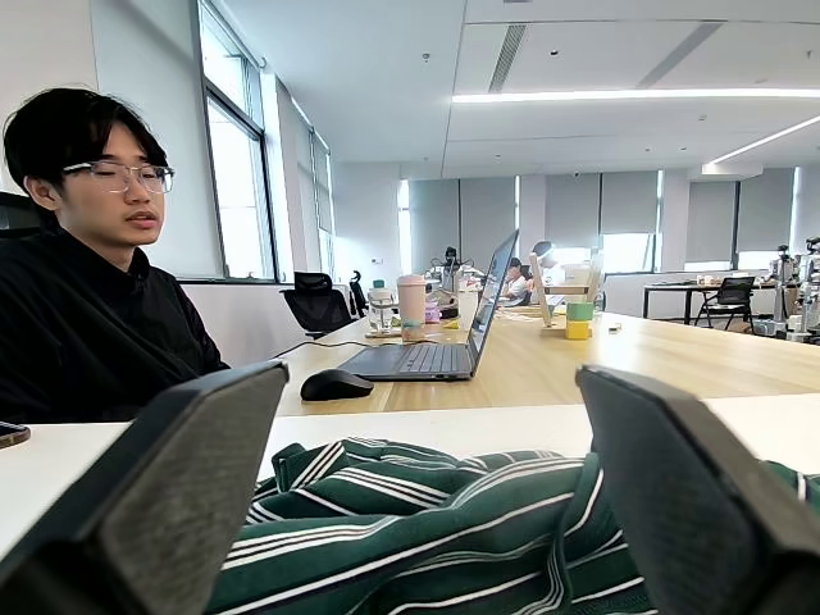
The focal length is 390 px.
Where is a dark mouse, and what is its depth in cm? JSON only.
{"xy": [328, 385], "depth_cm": 48.8}
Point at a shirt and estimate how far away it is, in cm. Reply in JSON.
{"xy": [98, 338], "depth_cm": 60.8}
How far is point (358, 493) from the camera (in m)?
0.203
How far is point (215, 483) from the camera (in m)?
0.067
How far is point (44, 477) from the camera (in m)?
0.271
